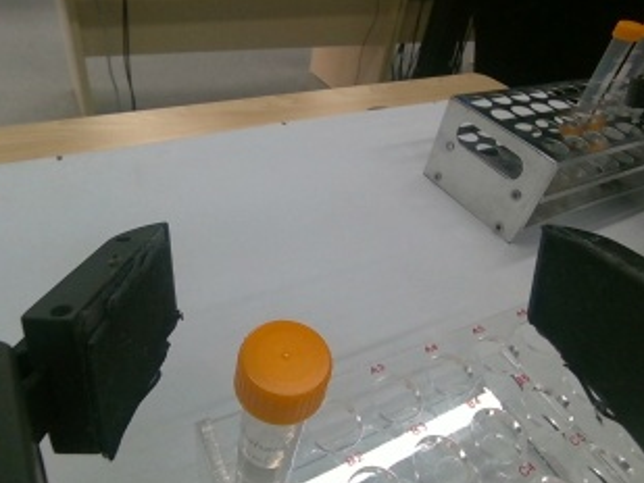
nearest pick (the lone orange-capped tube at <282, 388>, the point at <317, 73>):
The lone orange-capped tube at <282, 388>.
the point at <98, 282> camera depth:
2.7 inches.
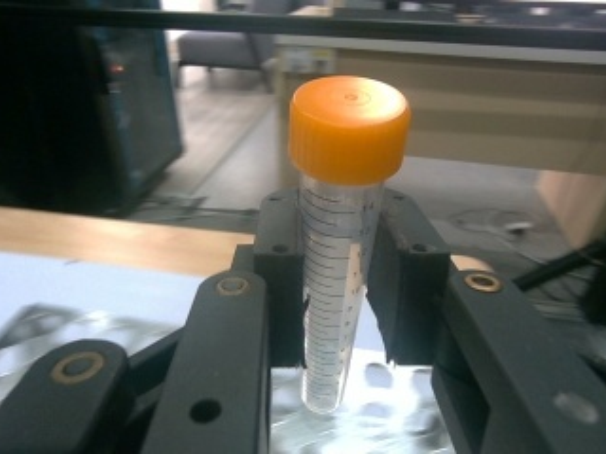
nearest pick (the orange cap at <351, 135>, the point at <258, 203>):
The orange cap at <351, 135>.
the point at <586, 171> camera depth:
53.4 inches.
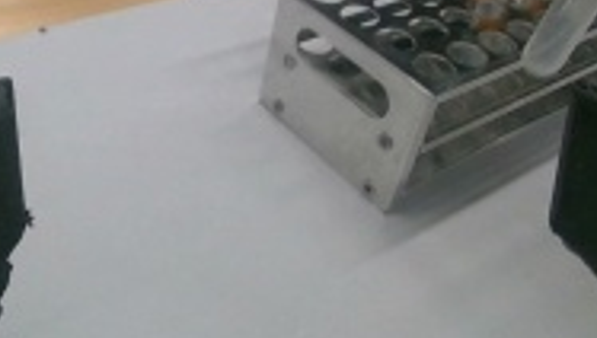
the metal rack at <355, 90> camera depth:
13.5 inches.
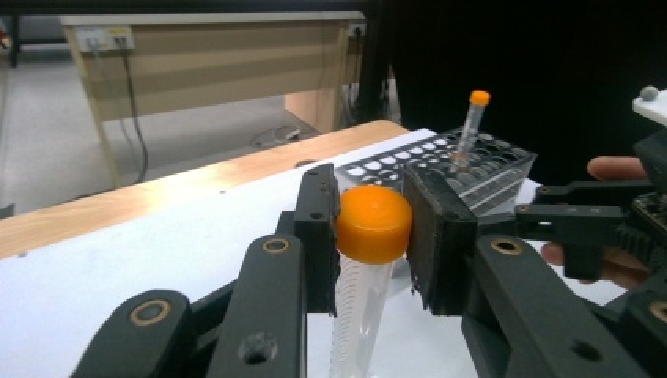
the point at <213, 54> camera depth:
57.0 inches.
